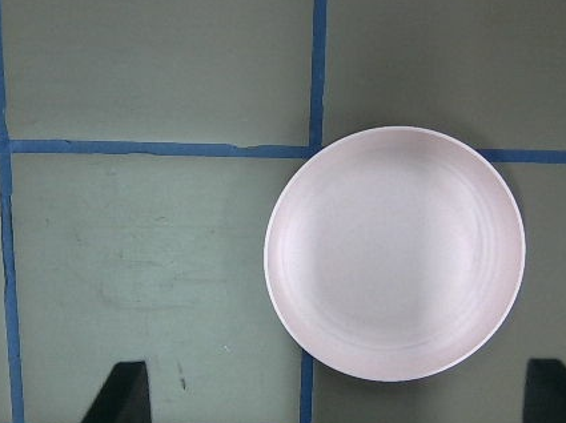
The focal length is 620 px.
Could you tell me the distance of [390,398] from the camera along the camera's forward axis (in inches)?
19.99

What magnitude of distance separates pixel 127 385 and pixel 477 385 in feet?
1.431

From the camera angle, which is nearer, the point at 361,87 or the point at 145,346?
the point at 361,87

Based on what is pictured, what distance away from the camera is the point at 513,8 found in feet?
1.504

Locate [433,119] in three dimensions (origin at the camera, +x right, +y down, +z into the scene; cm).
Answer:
(11.4, -7.0, 47.1)

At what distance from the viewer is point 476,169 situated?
0.457 metres

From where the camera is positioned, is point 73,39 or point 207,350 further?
point 207,350

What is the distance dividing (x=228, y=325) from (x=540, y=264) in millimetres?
252

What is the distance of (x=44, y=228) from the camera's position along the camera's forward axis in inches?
19.09

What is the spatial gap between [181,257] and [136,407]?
0.360 meters

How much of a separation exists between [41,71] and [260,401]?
1.012 feet

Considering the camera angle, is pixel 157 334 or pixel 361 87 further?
pixel 157 334

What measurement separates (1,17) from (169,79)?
128mm

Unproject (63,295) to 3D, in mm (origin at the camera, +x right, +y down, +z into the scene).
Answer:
(-174, 67, 494)

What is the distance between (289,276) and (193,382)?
122mm

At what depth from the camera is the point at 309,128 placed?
1.550 feet

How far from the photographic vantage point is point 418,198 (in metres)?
0.476

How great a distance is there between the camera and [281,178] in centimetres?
47.9

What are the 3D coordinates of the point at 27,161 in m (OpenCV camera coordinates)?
(-0.194, -0.038, 0.477)

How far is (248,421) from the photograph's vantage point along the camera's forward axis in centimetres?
51.2

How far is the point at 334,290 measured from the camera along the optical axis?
487 millimetres
